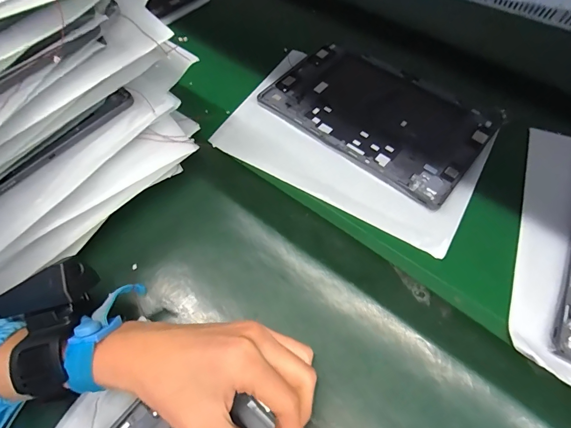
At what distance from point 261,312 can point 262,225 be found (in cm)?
8.3

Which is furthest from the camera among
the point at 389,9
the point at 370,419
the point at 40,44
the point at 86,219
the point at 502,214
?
the point at 389,9

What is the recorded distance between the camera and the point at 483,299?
31.9 cm

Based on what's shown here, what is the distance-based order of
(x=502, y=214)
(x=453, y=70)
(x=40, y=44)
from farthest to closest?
(x=453, y=70)
(x=502, y=214)
(x=40, y=44)

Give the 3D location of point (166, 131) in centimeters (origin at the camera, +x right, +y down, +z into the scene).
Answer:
(-11.9, -8.2, 35.1)

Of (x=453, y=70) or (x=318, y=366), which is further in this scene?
(x=453, y=70)

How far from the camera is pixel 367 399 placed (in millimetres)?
281

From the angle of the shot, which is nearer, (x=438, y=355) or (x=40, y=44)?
(x=40, y=44)

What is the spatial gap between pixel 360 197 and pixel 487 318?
0.163 m

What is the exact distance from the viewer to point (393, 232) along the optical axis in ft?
1.166

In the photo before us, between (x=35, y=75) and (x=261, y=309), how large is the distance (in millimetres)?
250

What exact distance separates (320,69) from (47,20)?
1.093 feet

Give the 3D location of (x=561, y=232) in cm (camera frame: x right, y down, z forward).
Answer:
(27.4, 1.8, 34.8)

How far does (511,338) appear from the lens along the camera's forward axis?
0.982 ft

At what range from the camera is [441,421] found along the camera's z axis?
0.269m

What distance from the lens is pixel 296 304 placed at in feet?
1.042

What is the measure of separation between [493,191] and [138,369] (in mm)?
372

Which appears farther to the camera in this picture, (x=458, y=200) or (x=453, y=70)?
(x=453, y=70)

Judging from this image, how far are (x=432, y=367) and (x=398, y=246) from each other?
0.111 metres

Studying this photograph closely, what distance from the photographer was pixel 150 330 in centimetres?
26.0

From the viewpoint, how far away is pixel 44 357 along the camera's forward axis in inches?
9.36

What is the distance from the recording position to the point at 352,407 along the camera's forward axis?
279mm

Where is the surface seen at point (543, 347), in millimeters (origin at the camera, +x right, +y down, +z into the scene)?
(215, 112, 293)
